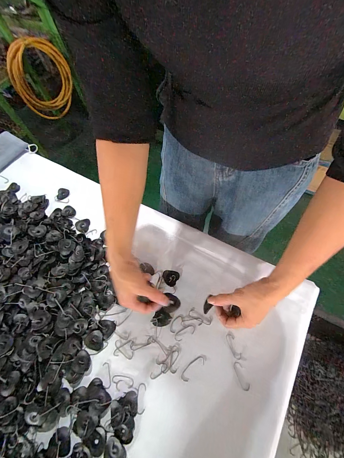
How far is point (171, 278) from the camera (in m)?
0.440
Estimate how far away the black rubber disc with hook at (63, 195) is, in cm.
56.8
